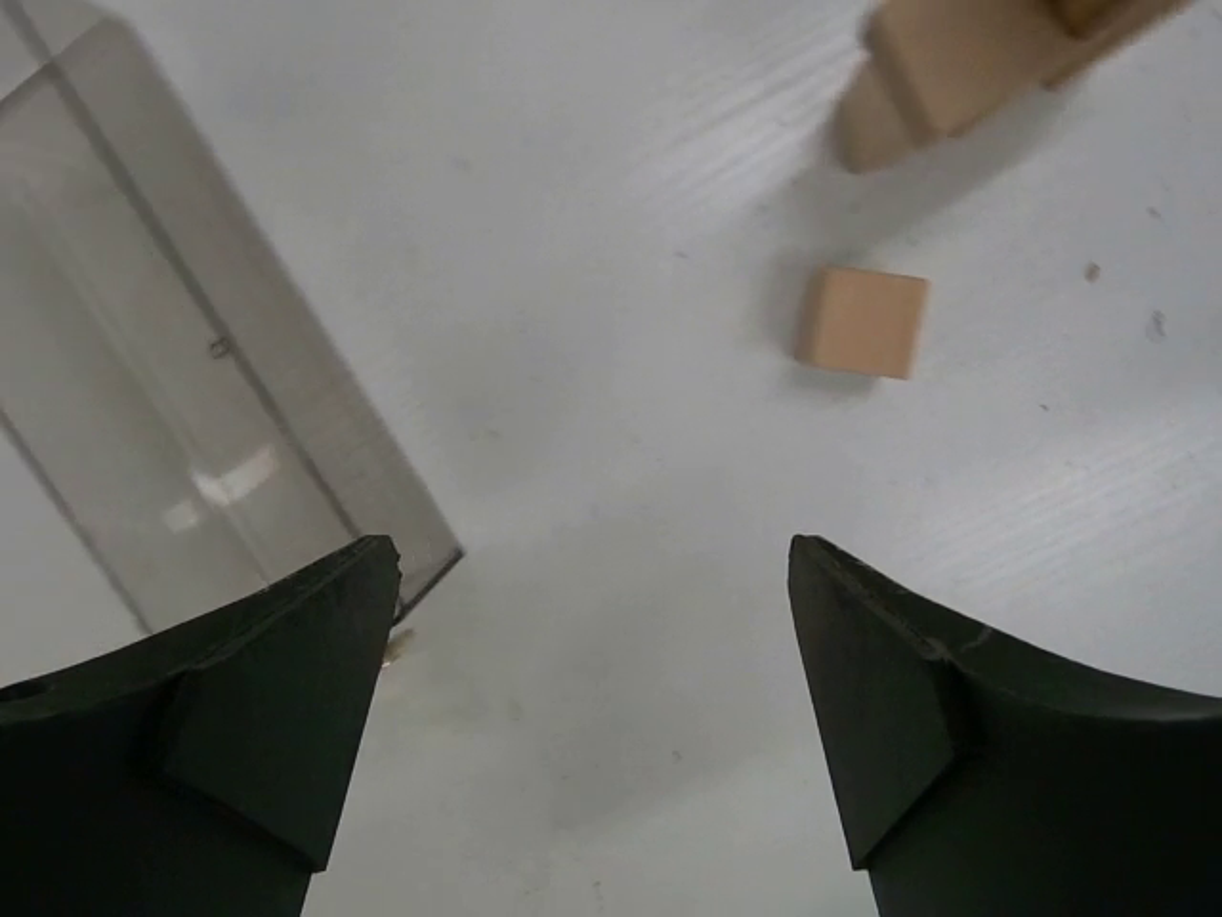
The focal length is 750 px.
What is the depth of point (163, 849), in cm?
7.4
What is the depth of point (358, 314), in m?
0.263
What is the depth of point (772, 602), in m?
0.267
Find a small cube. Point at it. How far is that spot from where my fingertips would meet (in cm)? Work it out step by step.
Where the fingertips would meet: pixel (586, 550), depth ≈ 14.9 cm
Small cube: pixel (863, 314), depth ≈ 21.8 cm
Forward = object depth − fingertip depth = 21.8 − 14.9 = 6.9 cm
Right of the fingertips ≈ 7.8 cm
Down from the fingertips ≈ -6.2 cm
Distance = √(forward² + right² + down²) = √(6.9² + 7.8² + (-6.2)²) = 12.1 cm
